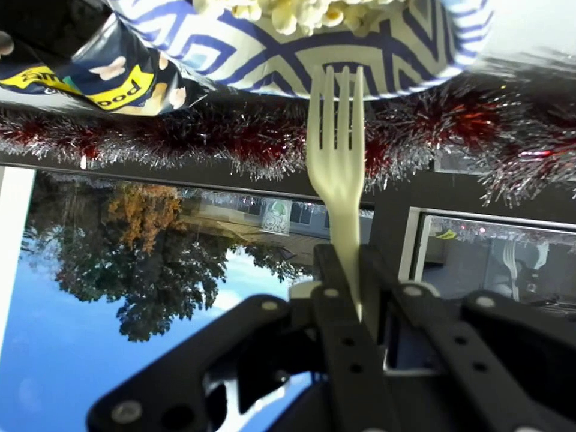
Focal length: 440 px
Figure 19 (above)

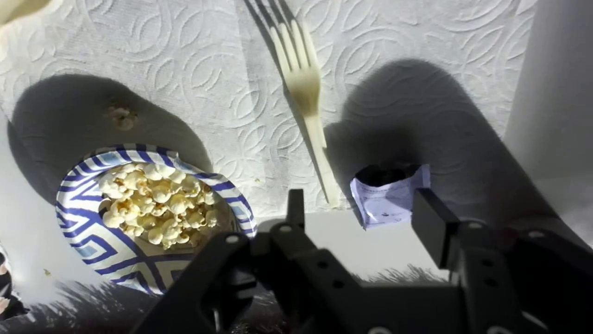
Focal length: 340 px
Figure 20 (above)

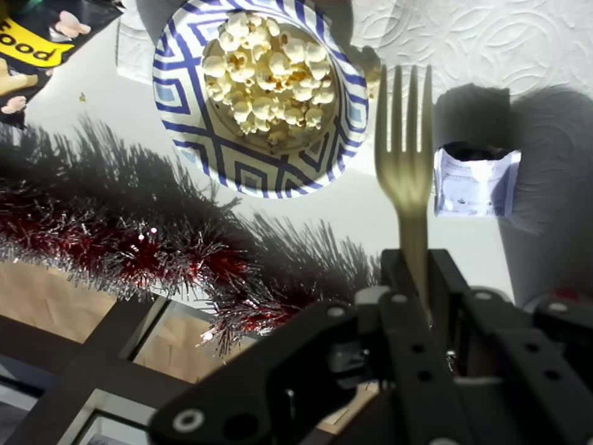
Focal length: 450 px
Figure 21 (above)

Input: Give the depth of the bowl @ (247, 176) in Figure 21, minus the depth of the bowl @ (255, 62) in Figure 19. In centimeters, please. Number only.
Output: 14.9
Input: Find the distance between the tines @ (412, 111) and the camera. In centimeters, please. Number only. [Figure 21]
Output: 19.6
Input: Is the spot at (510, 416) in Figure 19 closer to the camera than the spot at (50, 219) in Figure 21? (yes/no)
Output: Yes.
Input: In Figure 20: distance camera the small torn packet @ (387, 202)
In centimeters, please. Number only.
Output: 24.5
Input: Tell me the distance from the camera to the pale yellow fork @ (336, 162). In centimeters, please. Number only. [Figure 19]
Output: 16.4
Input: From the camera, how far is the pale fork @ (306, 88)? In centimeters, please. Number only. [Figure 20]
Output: 23.5
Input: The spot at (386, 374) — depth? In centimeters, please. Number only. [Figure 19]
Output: 8.9
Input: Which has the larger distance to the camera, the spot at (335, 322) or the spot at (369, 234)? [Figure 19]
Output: spot at (369, 234)
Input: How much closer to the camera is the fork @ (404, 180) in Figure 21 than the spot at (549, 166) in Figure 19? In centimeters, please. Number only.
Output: 12.0
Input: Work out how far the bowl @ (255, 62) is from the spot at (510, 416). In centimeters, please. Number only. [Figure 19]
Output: 18.4
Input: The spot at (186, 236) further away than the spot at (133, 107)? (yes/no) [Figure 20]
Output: Yes.
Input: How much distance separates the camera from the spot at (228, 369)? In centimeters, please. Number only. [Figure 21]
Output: 10.0
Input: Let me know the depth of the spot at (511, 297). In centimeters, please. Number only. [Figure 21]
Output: 41.0
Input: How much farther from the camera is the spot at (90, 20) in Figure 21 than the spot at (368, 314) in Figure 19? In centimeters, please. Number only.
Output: 15.1
